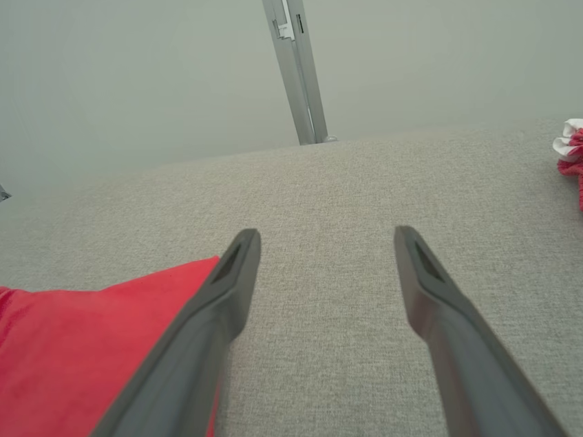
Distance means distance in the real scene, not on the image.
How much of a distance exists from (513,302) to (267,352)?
5.93 inches

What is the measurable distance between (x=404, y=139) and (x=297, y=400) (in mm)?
332

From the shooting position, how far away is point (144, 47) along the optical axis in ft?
2.50

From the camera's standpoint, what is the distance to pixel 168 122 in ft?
2.82

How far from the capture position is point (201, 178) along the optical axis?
446mm

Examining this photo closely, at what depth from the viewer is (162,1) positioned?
69.8 cm

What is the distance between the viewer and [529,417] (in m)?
0.05

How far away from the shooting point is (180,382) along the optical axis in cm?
6.4

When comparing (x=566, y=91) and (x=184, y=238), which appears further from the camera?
(x=566, y=91)

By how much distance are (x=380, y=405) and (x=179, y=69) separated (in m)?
0.80

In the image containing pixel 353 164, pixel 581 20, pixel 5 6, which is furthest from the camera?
pixel 5 6

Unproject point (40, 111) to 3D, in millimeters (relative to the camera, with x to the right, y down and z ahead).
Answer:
(-663, -283, 922)

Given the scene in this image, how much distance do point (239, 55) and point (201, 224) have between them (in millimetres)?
528

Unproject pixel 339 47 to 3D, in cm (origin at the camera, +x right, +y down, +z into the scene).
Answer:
(10.0, -35.3, 68.7)

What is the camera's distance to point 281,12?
2.176ft

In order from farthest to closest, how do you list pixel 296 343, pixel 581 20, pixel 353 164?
pixel 581 20, pixel 353 164, pixel 296 343

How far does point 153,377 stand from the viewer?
63 millimetres

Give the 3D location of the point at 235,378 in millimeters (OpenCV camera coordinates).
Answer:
(-33, 95, 205)

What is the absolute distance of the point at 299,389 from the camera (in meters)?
0.19

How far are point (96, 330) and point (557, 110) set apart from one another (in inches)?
33.80

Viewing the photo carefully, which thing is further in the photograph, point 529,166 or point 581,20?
point 581,20

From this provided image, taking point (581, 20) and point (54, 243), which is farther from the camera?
point (581, 20)

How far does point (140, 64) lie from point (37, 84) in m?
0.31
